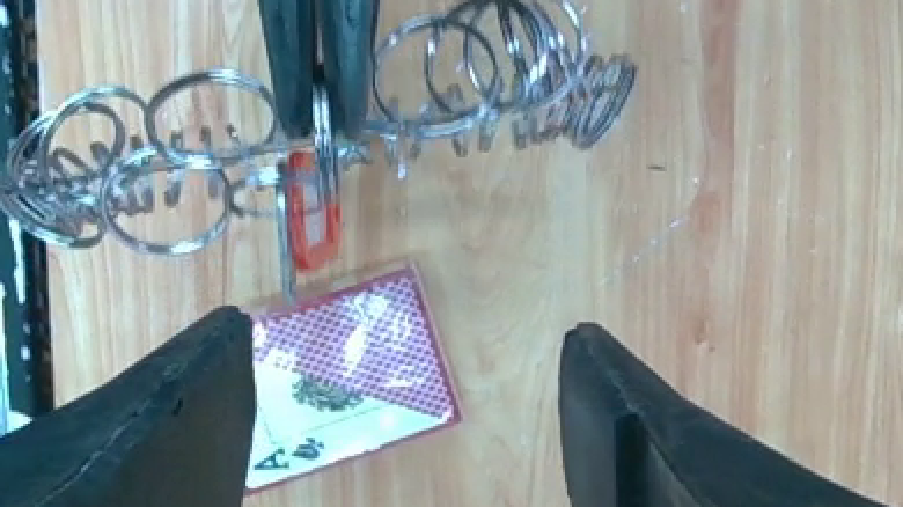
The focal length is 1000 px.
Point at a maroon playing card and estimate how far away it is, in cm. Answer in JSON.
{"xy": [353, 373], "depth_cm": 37.9}
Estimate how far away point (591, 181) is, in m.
0.40
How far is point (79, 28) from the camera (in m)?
0.38
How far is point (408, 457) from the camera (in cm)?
40.6
